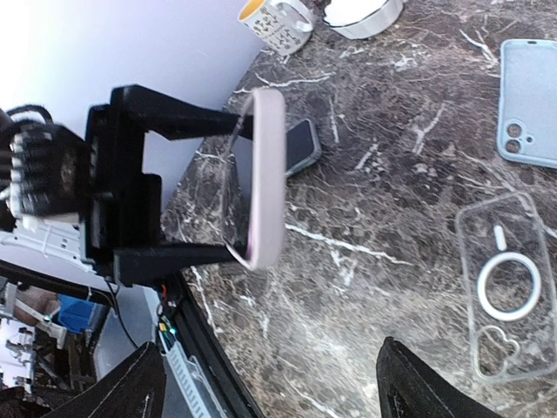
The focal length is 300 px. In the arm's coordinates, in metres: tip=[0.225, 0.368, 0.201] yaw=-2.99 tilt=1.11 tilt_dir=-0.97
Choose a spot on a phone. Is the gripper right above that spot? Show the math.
Phone: at (305, 151)
Spot straight below the gripper: (417, 346)
Offset right in the image ≈ -0.097 m
Offset up in the image ≈ 0.252 m
Image right, in the arm's axes = (cos(yaw), sin(yaw)) = (cos(-2.99), sin(-2.99)) = (-0.989, -0.151)
Image up, in the arm's axes = (-sin(yaw), cos(yaw)) = (0.151, -0.989)
Move = offset right × image right + offset up × image up = -0.097 × (-0.989, -0.151) + 0.252 × (0.151, -0.989) = (0.134, -0.235) m
New position = tip + move = (0.225, 0.368) + (0.134, -0.235) = (0.359, 0.133) m
Distance to move = √(0.134² + (-0.235)²) = 0.271 m
Lined up (within 0.02 m)? 0.271 ≥ 0.02, so no
